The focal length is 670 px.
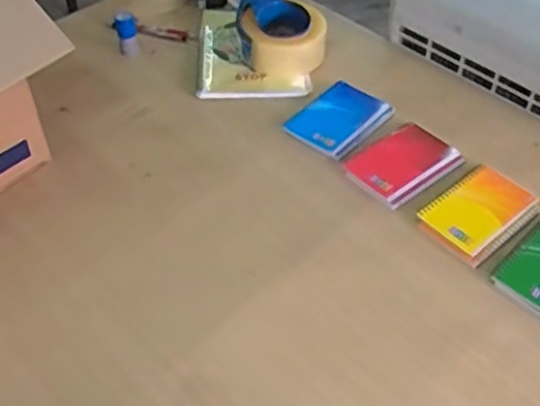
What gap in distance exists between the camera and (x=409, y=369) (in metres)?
0.651

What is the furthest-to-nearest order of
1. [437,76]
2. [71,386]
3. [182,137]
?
[437,76], [182,137], [71,386]

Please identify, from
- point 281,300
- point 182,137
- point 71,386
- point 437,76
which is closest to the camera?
point 71,386

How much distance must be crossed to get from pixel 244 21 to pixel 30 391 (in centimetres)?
62.0

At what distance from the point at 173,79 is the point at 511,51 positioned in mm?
500

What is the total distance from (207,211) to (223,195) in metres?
0.033

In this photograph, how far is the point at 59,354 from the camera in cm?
66.0

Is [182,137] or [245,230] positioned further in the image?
[182,137]

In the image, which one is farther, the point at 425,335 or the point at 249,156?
the point at 249,156

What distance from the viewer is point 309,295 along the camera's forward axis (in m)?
0.727

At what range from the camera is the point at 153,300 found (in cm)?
70.7

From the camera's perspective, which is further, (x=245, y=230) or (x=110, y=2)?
(x=110, y=2)

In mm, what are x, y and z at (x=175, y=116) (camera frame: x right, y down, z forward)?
(-134, -122, 955)

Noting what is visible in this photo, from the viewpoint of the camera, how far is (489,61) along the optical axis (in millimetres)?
976

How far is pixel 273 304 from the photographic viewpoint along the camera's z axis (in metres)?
0.719

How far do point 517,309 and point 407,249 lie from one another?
0.138 meters

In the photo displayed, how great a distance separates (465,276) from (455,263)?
2.0 cm

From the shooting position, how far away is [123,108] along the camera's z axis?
3.201 ft

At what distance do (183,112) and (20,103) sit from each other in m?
0.237

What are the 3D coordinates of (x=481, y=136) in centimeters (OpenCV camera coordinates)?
(30.1, -9.5, 93.6)

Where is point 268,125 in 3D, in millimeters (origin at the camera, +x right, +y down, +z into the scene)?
(-2, -107, 922)

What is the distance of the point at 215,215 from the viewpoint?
81.0cm

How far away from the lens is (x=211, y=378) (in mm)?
650
